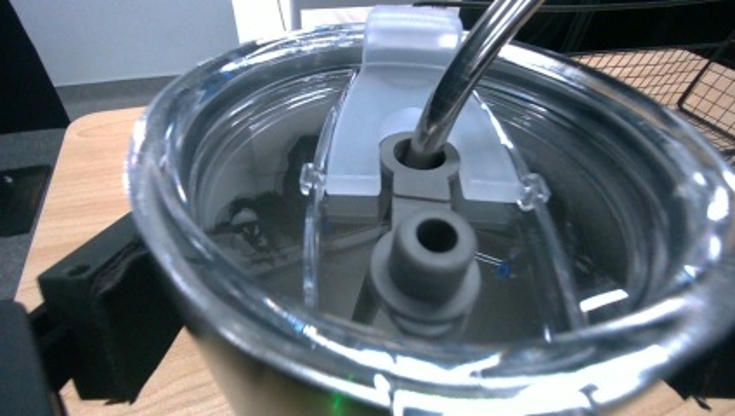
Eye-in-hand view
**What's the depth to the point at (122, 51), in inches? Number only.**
55.3

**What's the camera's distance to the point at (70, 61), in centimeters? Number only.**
137.1

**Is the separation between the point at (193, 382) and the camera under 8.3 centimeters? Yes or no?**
No

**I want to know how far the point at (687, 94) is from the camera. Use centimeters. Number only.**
42.2

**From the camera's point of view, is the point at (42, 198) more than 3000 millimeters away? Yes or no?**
No

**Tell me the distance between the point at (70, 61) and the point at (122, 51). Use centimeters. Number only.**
18.0

